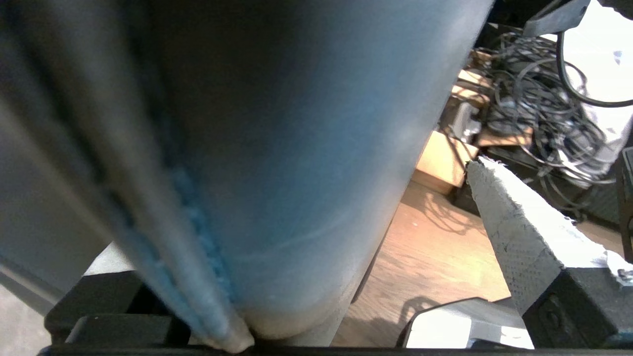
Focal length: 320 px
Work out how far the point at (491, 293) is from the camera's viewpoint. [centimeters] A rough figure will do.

Around 90 cm.

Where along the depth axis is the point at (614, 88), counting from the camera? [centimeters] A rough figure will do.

Around 75 cm.

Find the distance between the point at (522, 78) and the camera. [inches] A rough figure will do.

Around 34 in.

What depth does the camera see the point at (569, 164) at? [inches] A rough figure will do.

Around 32 in.

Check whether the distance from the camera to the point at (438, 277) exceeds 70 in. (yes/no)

No.

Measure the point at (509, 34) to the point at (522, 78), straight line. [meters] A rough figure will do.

Around 0.15 m.

